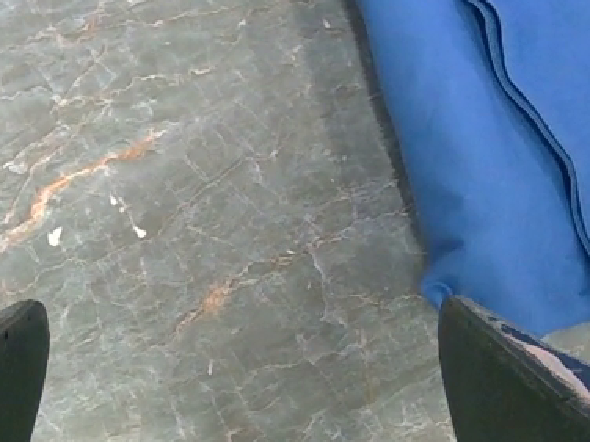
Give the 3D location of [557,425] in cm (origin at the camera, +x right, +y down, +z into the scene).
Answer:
(3.5, 2.8, 9.4)

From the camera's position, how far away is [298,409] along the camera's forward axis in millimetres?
360

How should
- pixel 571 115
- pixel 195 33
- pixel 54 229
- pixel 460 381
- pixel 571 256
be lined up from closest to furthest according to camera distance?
pixel 460 381, pixel 571 256, pixel 571 115, pixel 54 229, pixel 195 33

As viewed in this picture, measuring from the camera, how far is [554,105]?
1.140 feet

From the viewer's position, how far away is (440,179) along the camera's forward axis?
329mm

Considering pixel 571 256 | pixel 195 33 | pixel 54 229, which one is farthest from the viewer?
pixel 195 33

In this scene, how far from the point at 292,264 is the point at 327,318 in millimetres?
36

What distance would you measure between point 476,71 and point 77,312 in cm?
24.2

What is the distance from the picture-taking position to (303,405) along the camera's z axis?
0.361 meters

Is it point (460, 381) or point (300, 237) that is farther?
point (300, 237)

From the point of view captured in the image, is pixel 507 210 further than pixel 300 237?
No

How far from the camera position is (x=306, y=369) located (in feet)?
1.206

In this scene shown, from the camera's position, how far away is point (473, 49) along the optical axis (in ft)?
1.142

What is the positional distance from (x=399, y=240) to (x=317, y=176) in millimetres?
60

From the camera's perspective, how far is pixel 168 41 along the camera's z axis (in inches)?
16.35

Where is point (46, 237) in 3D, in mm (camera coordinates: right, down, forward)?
(-139, 9, 369)

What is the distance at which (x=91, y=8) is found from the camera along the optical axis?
41.6cm

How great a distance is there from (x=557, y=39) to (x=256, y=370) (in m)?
0.236

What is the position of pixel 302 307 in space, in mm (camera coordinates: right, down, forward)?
(3, 48, 377)

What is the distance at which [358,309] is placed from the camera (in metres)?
0.381

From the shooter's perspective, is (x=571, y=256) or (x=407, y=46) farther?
(x=407, y=46)

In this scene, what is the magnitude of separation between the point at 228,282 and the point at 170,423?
81mm

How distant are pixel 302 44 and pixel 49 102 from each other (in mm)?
158
